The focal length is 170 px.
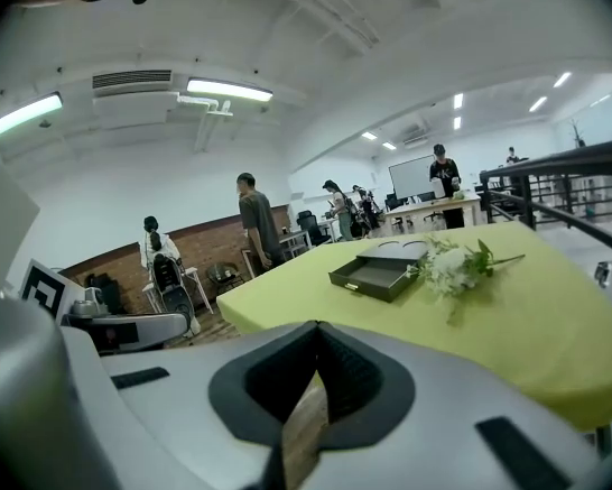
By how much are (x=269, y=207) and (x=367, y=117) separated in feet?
6.82

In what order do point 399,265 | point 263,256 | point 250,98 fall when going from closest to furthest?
point 399,265
point 263,256
point 250,98

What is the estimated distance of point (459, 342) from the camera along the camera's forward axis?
0.557 feet

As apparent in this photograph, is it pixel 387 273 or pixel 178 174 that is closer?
pixel 387 273

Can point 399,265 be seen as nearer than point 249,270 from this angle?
Yes

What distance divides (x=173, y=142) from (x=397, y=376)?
3.75 meters

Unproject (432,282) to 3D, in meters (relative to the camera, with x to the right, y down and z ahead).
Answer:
(0.276, 0.084, 0.314)

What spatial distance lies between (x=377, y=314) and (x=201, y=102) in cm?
259.5

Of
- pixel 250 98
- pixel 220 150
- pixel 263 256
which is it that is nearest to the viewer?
pixel 263 256

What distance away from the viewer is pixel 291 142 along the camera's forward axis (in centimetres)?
334.8

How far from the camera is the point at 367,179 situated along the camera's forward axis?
5135 mm

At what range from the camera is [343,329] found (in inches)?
3.65

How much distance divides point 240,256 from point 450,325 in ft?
10.69

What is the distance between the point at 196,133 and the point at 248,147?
3.444ft

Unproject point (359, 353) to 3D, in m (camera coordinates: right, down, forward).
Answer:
(0.024, 0.050, 0.067)

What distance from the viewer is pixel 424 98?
1441 mm

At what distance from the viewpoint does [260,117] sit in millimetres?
2770

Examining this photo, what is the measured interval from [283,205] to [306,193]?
69.4 centimetres

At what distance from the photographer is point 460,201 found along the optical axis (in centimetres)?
140.7

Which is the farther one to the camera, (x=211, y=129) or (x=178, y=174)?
(x=178, y=174)

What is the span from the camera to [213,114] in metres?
1.75

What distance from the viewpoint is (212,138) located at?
8.888ft

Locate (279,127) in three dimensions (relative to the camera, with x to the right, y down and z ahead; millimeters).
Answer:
(-637, -2695, 3406)
